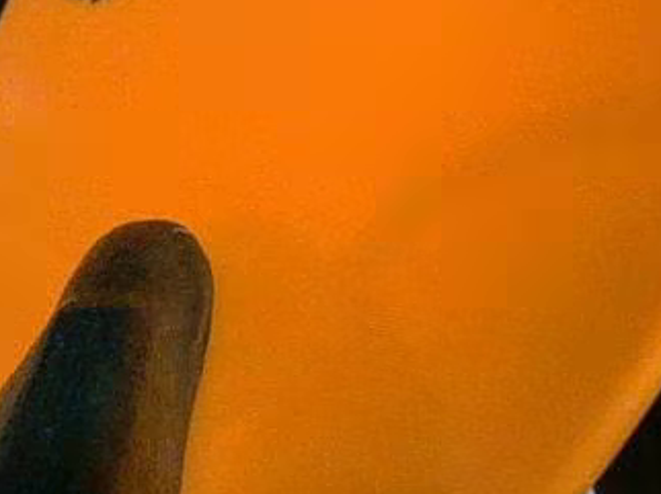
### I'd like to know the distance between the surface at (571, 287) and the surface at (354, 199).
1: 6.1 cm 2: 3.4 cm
2

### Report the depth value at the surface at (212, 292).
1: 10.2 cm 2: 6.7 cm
1

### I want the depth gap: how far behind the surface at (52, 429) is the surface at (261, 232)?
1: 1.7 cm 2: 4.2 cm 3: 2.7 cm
2

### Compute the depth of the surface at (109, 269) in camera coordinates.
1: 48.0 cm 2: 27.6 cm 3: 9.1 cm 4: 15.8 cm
3

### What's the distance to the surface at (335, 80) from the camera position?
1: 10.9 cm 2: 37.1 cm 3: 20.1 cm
1

